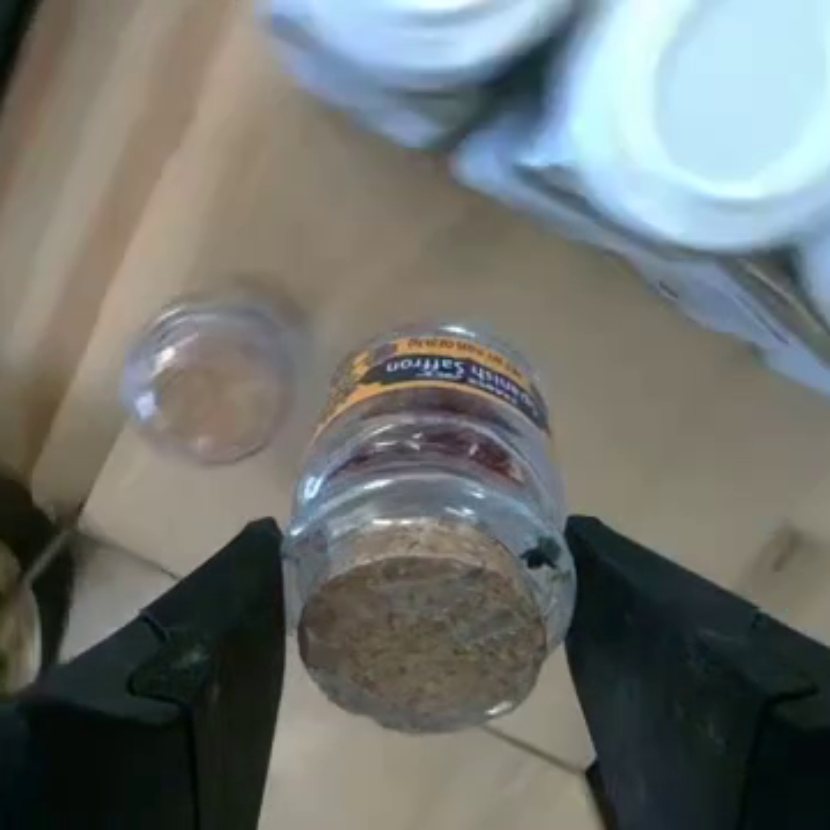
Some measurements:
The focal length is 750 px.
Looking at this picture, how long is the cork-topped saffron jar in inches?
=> 2.2
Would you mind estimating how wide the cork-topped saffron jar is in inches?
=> 1.3
